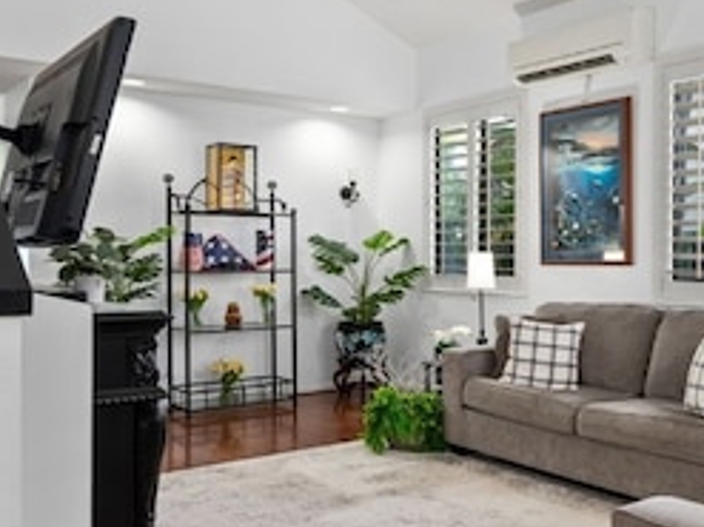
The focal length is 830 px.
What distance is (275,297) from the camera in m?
7.30

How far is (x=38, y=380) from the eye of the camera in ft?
6.90

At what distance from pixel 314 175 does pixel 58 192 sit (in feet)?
18.4

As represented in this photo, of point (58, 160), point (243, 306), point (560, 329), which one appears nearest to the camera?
point (58, 160)

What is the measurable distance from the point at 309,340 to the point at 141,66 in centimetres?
280

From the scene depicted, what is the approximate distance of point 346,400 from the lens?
713 cm

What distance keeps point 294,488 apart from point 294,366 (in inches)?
103

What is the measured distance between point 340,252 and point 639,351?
3.34 meters

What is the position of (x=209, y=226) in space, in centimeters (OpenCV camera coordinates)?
(-116, -32, 711)

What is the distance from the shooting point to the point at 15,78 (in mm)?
5985

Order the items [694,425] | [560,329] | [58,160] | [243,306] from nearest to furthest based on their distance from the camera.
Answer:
[58,160] < [694,425] < [560,329] < [243,306]

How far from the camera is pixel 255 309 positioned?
7.29m

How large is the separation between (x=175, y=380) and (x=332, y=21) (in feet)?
10.6

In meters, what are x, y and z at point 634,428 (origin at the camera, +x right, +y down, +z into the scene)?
(1.38, 0.80, 3.94)

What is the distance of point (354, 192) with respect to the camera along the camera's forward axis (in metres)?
7.79

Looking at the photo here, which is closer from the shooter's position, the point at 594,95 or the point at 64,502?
the point at 64,502

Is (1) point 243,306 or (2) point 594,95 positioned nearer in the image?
(2) point 594,95

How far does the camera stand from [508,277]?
6503mm

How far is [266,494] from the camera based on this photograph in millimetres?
4335

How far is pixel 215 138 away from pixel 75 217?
5.10 metres

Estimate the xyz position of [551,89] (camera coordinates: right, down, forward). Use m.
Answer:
(1.49, -1.29, 6.02)

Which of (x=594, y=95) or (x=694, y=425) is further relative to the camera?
(x=594, y=95)

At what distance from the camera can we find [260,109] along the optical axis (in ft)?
23.9
